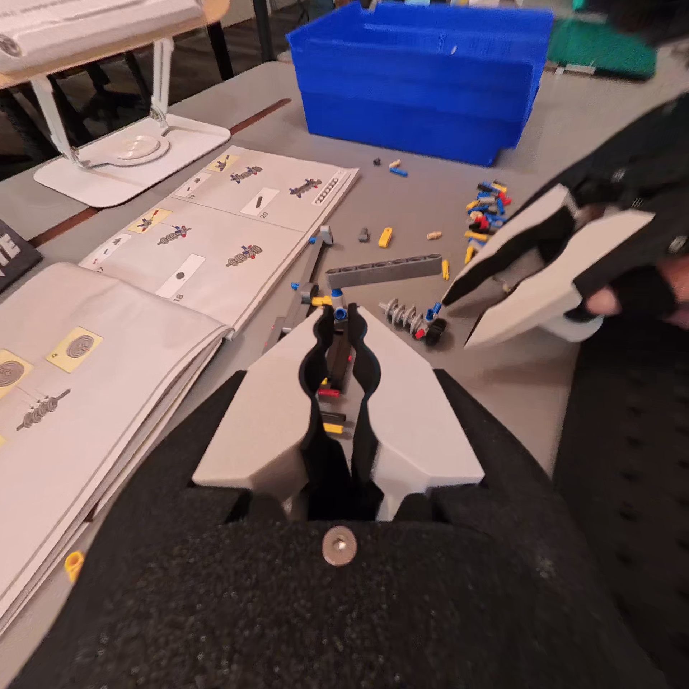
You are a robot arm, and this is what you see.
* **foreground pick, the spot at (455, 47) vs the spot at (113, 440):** the spot at (113, 440)
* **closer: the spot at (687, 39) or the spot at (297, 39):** the spot at (687, 39)
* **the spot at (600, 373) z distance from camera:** 19.2 cm
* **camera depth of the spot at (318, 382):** 10.3 cm
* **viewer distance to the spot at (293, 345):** 10.8 cm
